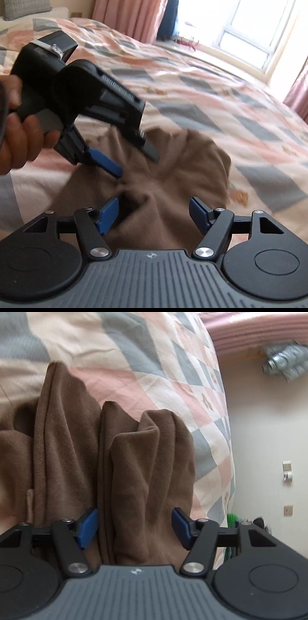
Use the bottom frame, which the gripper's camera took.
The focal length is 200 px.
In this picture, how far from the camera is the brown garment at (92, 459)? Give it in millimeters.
around 160 mm
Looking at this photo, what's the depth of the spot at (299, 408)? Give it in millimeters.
around 1558 mm
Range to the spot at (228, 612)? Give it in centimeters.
around 4.2 cm
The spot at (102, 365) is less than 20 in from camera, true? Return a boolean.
true
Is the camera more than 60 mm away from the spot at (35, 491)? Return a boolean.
true
